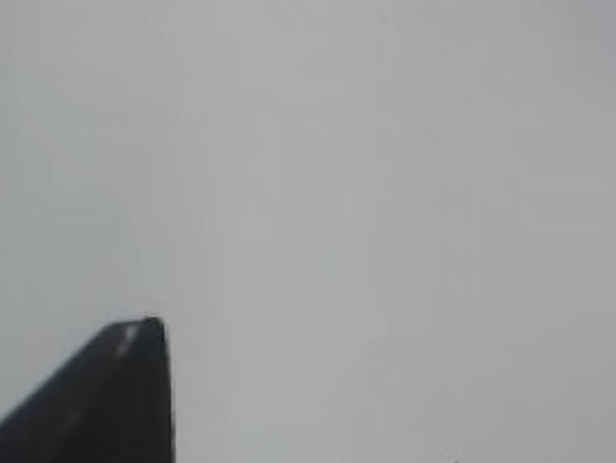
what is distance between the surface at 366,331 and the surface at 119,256 Roughly 9.3 centimeters.
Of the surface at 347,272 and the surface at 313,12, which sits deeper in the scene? The surface at 313,12.
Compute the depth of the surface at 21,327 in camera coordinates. Roughly 39.6 centimeters.
